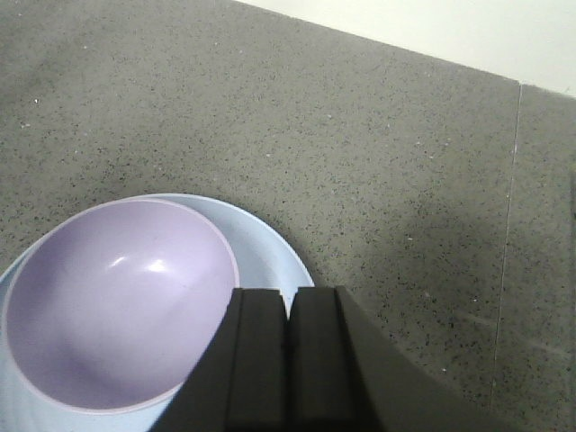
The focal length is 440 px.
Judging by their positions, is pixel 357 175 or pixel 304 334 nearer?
pixel 304 334

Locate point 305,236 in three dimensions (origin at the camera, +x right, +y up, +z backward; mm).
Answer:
(14, -29, -367)

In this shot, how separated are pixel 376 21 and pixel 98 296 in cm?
41.1

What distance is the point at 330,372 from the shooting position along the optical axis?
0.271 feet

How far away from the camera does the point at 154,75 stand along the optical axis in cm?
46.9

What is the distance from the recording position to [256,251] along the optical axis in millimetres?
335

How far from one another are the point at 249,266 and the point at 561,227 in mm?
276

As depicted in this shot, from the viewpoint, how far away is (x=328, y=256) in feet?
1.18

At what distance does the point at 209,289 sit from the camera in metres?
0.31

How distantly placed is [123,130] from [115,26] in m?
0.17

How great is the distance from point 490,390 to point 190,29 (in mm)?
465

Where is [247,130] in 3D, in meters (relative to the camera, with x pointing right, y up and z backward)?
(-0.040, 0.068, -0.432)

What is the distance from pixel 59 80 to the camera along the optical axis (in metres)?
0.45

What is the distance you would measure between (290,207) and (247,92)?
15.0 cm

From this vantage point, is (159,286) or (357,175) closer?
(159,286)

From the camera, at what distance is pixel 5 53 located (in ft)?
1.55

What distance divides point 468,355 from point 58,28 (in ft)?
1.73

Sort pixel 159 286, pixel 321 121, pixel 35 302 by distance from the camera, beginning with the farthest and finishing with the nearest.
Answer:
1. pixel 321 121
2. pixel 159 286
3. pixel 35 302

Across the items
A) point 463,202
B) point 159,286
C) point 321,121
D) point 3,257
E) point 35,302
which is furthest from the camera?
point 321,121

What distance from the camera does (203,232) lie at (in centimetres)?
30.0

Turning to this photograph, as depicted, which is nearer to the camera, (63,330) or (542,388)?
(63,330)

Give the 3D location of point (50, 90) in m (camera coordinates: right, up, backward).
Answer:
(-0.236, 0.110, -0.445)

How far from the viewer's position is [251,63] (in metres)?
0.49
